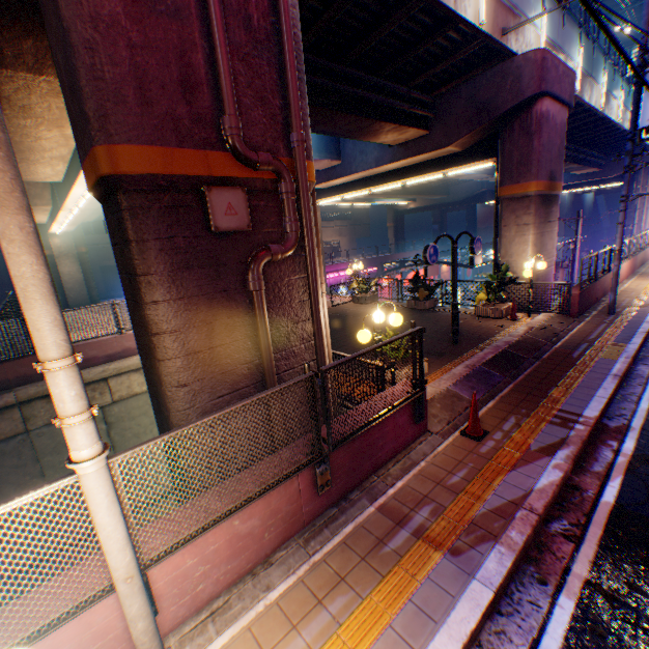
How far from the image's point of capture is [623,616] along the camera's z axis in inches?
133

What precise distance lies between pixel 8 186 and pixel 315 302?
13.4 feet

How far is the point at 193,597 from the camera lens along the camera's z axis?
3.55 m

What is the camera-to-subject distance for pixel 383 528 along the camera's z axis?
14.6ft

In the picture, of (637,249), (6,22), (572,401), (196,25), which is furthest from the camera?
(637,249)

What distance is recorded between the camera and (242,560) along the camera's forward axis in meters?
3.91

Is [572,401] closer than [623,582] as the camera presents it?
No

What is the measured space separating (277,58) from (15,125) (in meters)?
6.92

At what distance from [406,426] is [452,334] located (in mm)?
5403

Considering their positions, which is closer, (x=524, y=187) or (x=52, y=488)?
(x=52, y=488)

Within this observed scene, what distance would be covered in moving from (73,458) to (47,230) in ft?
108

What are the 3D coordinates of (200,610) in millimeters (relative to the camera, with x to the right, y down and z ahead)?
(-1350, 3112, 3610)

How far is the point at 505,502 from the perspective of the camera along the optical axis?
15.3ft

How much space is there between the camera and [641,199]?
33.1 m

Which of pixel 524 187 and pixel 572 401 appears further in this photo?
pixel 524 187

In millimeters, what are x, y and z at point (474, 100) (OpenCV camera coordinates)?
(5784, -8671, 12826)

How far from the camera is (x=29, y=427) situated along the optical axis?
35.0 feet

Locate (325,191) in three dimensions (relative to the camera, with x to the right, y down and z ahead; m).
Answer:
(0.04, -8.84, 22.01)

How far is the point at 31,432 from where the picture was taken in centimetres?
1074

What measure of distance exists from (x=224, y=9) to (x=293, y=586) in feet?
23.8

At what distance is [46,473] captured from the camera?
36.5 ft

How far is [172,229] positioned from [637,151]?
45.1 metres

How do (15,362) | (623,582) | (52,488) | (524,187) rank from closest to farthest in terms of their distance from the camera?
(52,488) < (623,582) < (15,362) < (524,187)
